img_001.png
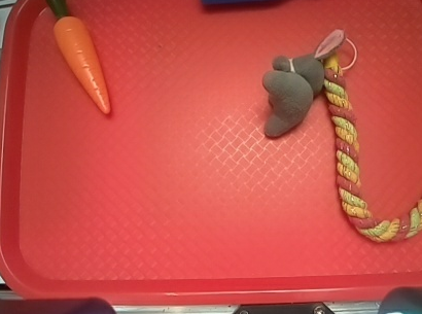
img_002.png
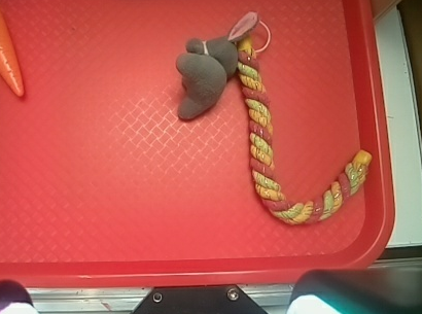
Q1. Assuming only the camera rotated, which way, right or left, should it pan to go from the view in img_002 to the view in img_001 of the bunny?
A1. Left.

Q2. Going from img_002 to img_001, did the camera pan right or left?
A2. Left.

